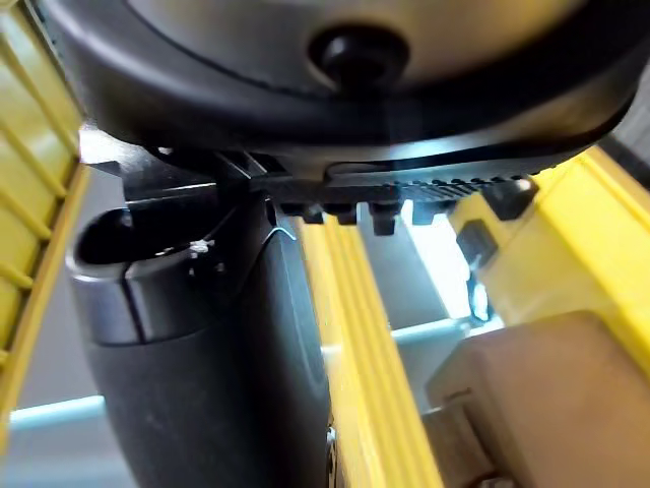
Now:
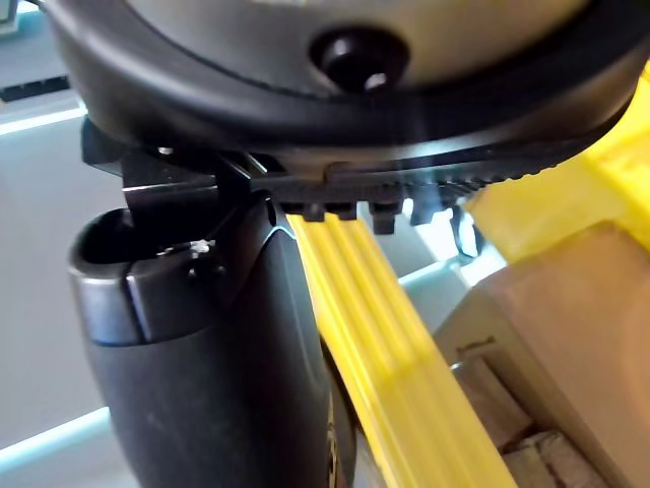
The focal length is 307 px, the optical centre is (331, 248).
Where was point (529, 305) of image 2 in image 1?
[502, 366]
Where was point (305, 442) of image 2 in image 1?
on the gripper
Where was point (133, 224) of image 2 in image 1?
on the gripper
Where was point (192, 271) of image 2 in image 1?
on the gripper
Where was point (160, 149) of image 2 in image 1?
on the gripper
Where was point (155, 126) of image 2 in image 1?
on the gripper
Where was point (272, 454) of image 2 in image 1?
on the gripper
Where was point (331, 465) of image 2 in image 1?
on the gripper
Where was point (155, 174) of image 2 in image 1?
on the gripper
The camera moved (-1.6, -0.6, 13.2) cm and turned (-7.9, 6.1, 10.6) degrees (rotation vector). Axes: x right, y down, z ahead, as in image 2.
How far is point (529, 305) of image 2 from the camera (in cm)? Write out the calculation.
In image 1: (502, 366)
Lens distortion: small
Corrected for the turn = (502, 366) rotated by (7.9, -6.1, -10.6) degrees = (470, 288)
Parallax in x = 470 - 529 = -59 px
Pixels from centre = 470 - 331 = 139 px
Depth = (focal length · move right - pixels from centre · move ahead) / parallax = (307 · (-1.6) - 139 · 13.2) / (-59) = (-491.2 - 1834.8) / (-59) = -2326 / (-59) = 39.4 cm
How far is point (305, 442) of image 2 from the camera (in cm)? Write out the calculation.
In image 1: it moves with the camera, so can't triangulate
Depth ≈ 7.6 cm
